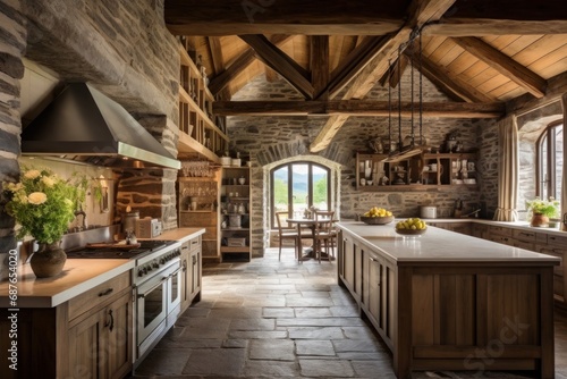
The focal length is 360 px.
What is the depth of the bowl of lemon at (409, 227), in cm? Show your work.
Endpoints: (395, 226), (427, 226)
Real size ≈ 31.9 cm
Size in the image = 427 − 395 = 32 px
Depth = focal length × real size / size in the image = 360 × 31.9 / 32 = 358.9 cm
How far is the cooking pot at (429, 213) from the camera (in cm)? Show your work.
Endpoints: (419, 212), (437, 212)
Real size ≈ 37.0 cm
Size in the image = 437 − 419 = 18 px
Depth = focal length × real size / size in the image = 360 × 37.0 / 18 = 740.0 cm
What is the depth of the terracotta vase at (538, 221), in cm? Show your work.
Endpoints: (530, 220), (549, 220)
Real size ≈ 26.8 cm
Size in the image = 549 − 530 = 19 px
Depth = focal length × real size / size in the image = 360 × 26.8 / 19 = 507.8 cm
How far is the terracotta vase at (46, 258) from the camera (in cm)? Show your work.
Endpoints: (29, 260), (66, 260)
Real size ≈ 19.6 cm
Size in the image = 66 − 29 = 37 px
Depth = focal length × real size / size in the image = 360 × 19.6 / 37 = 190.7 cm
